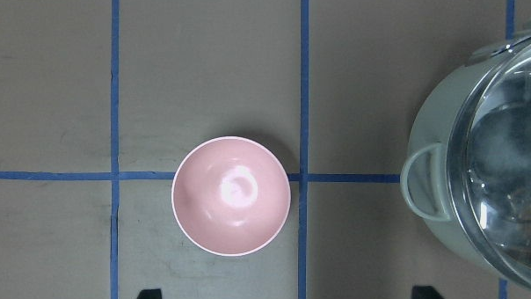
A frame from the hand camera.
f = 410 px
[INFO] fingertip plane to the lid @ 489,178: 27.5 cm
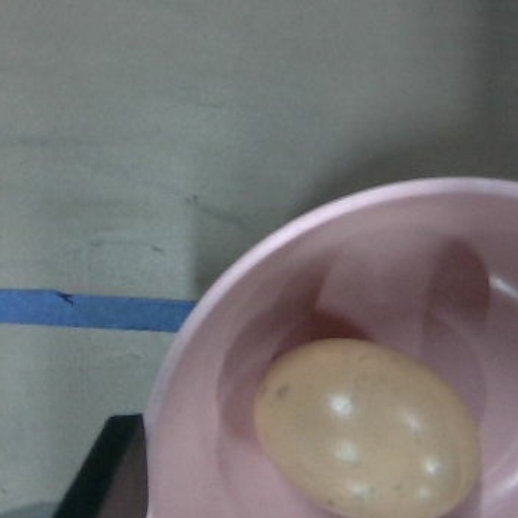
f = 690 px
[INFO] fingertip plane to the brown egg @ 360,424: 0.7 cm
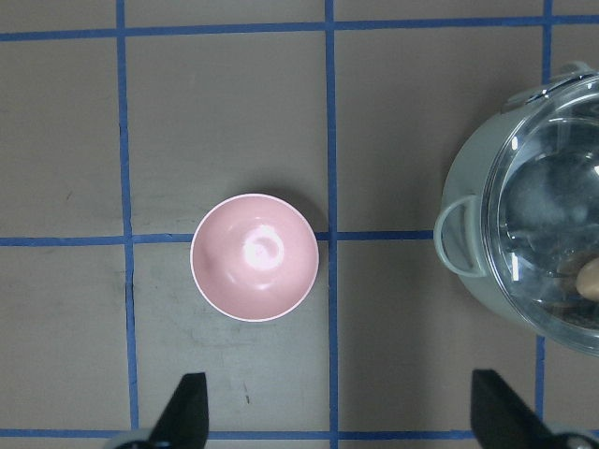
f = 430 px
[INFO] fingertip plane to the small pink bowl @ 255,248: 34.1 cm
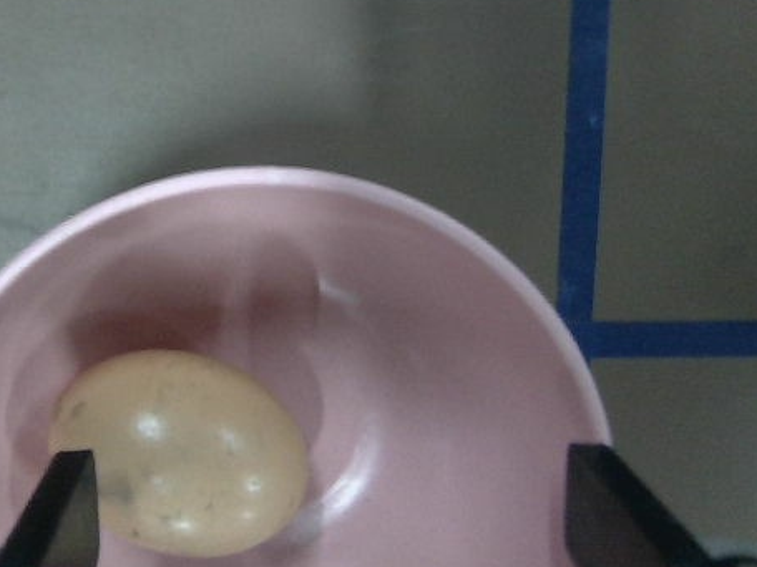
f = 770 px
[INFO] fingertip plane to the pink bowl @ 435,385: 2.3 cm
